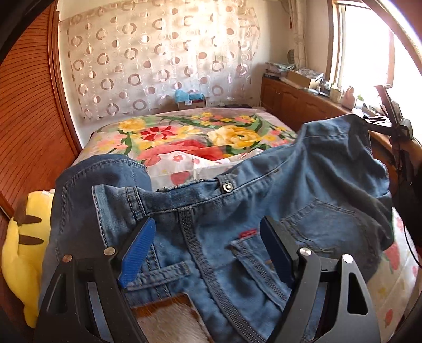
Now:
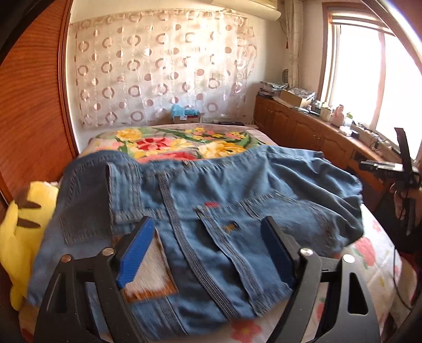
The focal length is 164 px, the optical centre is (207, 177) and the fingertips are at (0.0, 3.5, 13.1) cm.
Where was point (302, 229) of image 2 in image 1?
[348, 247]
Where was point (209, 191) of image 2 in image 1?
[243, 213]
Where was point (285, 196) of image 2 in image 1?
[327, 203]
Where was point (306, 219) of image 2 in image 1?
[350, 233]
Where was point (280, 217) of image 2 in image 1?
[327, 234]
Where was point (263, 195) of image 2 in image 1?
[305, 205]
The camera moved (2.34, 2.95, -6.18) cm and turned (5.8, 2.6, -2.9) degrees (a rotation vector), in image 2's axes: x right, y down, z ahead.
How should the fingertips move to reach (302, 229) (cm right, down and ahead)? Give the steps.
Match in image 1: (348, 247)
Lens distortion: too large to triangulate
Depth by eye: about 17.5 cm
Right of the camera: about 12.1 cm
Down from the camera: about 6.5 cm
Offset = (right, down, depth) - fingertips = (12.1, 6.5, 17.5) - (0.0, 3.5, 13.1) = (12.1, 3.0, 4.4) cm
Between the fingers? no
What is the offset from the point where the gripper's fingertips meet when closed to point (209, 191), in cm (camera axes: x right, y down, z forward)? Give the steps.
Match in image 1: (243, 213)
Lens distortion: small
Corrected for the turn = (243, 213) rotated by (-5.8, -2.6, 2.9) degrees = (234, 232)
Disparity in y = 232 - 191 = 41 px
Pixels from centre = 232 - 177 = 55 px
Depth = (focal length * move down - pixels from centre * move ahead) / disparity = (164 * 2.95 - 55 * (-6.18)) / 41 = (483.8 - (-339.9)) / 41 = 823.7 / 41 = 20.1 cm
Right of the camera = (x - centre x) * depth / focal length = (209 - 207) * 20.1 / 164 = 0.2 cm
Down from the camera = (y - centre y) * depth / focal length = (191 - 177) * 20.1 / 164 = 1.7 cm
Offset = (right, down, depth) - fingertips = (0.2, 1.7, 20.1) - (0.0, 3.5, 13.1) = (0.2, -1.8, 7.0) cm
Between the fingers? no
